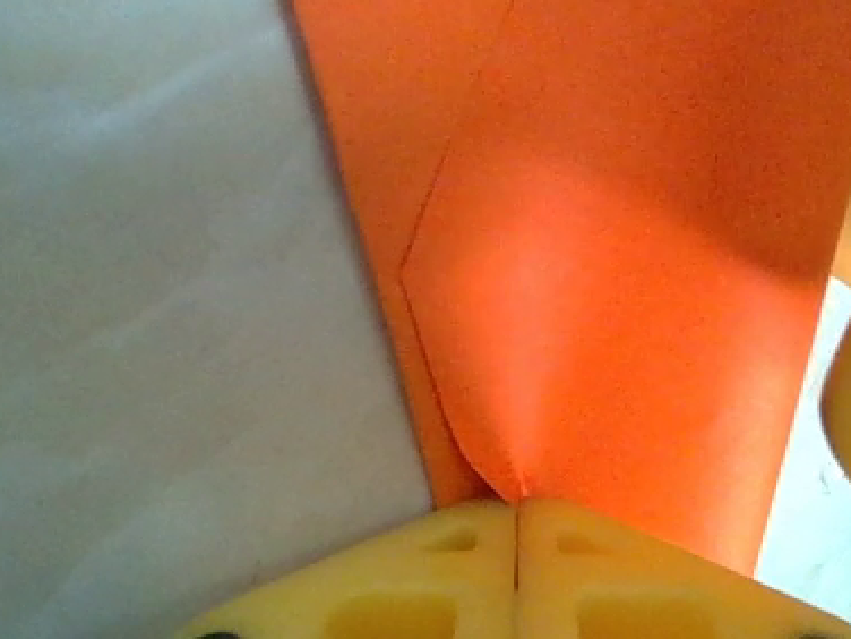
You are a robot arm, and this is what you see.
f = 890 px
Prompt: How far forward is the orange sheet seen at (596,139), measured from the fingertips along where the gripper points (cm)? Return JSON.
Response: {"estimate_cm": 0.7}

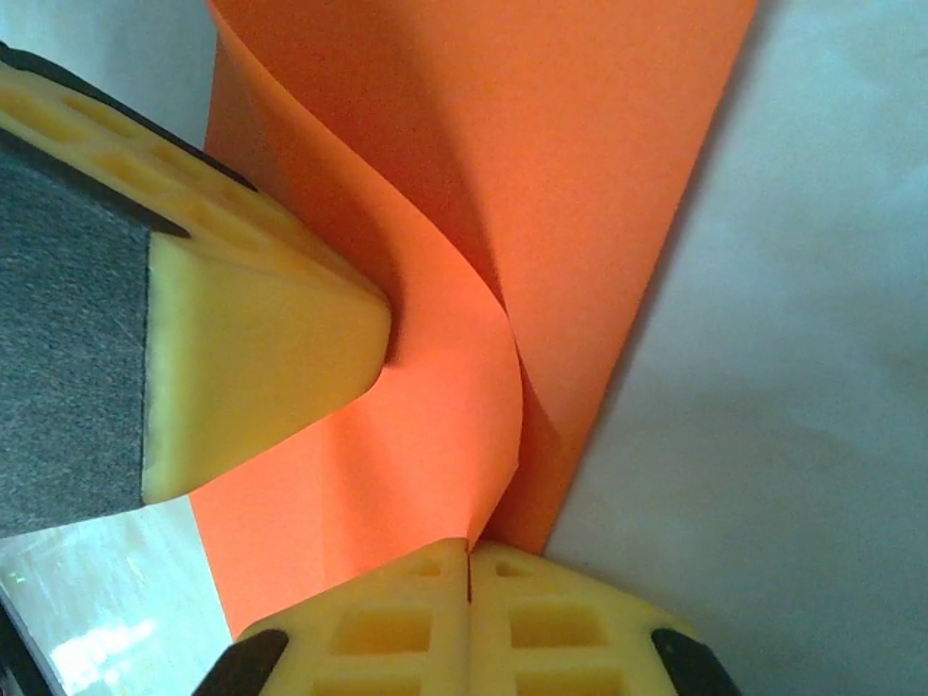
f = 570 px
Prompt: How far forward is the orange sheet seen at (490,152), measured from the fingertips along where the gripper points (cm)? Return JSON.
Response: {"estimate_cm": 1.2}

